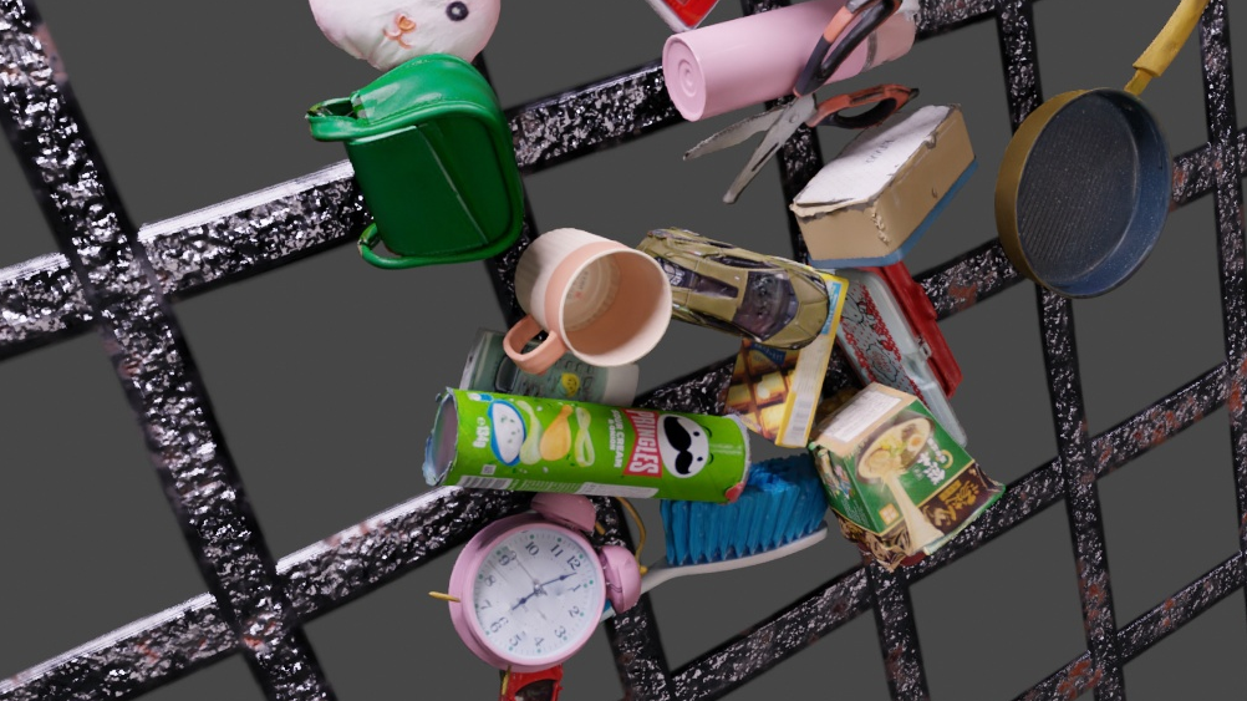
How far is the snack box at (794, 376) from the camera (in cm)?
92.1
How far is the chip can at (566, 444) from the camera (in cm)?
84.5
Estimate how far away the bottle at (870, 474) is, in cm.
101.7
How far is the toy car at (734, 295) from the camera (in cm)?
87.1
